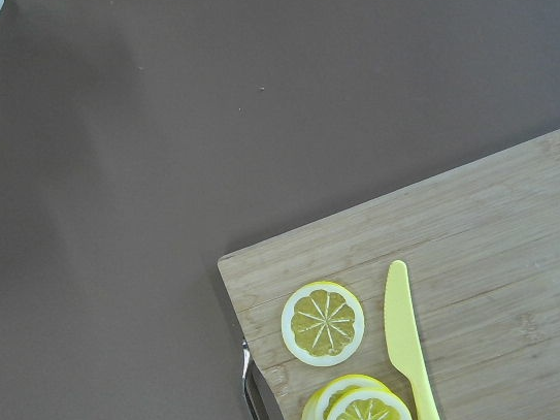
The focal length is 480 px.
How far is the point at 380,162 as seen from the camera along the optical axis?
0.342m

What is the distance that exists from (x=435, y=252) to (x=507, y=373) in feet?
0.315

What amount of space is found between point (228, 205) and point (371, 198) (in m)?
0.104

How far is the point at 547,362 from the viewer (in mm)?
317

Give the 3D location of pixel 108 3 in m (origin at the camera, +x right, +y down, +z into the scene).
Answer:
(-0.126, -0.151, 0.359)

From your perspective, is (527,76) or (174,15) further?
(174,15)

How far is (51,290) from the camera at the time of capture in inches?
14.42

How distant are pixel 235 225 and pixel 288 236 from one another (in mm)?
42

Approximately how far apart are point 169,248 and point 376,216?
0.153 m

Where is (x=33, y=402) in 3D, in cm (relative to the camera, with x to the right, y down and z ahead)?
(-18.8, 14.7, 36.9)

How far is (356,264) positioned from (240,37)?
183 millimetres

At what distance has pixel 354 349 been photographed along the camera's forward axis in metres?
0.326

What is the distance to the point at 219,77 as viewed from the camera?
35.2 cm

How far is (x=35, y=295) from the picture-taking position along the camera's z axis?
0.368 meters

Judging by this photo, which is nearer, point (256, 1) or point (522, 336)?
point (522, 336)

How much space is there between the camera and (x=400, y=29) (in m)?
0.339

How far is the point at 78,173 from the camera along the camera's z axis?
1.192 feet

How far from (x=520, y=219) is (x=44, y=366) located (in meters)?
0.362

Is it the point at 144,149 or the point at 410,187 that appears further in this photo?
the point at 144,149

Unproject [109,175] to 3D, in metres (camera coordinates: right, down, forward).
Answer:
(-0.126, -0.025, 0.361)

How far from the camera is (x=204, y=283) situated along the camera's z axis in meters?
0.355
